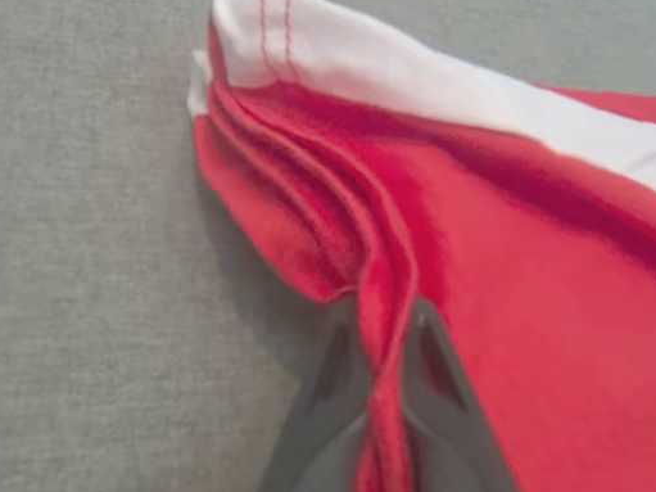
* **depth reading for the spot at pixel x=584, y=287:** 5.8 inches
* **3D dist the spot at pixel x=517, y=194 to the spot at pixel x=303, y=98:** 2.2 inches
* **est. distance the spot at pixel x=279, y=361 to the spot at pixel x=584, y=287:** 3.0 inches
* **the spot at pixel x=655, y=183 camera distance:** 6.8 inches
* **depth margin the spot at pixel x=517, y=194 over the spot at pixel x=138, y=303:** 0.9 inches
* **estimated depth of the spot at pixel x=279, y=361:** 5.1 inches
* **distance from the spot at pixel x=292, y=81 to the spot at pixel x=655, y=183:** 4.2 inches
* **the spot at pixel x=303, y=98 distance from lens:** 5.8 inches
